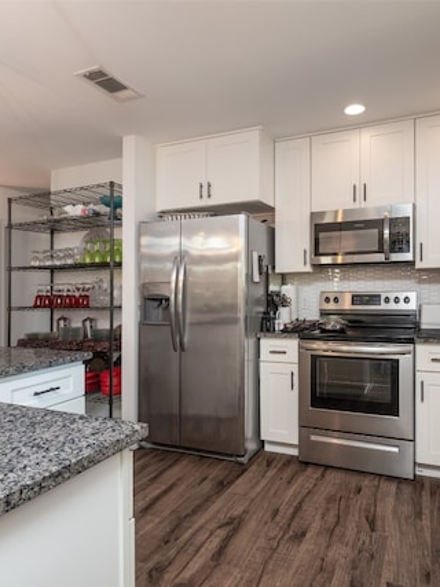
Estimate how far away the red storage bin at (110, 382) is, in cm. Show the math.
Endpoints: (113, 367), (113, 395)
Physical span ≈ 24.3 cm
Span in pixels = 395 - 367 = 28 px
Focal length ≈ 390 px
Depth = focal length * physical span / span in pixels = 390 * 24.3 / 28 = 338.5 cm
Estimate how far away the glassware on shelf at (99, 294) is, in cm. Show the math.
Endpoints: (99, 277), (99, 307)
Physical span ≈ 27.9 cm
Span in pixels = 307 - 277 = 30 px
Depth = focal length * physical span / span in pixels = 390 * 27.9 / 30 = 362.7 cm
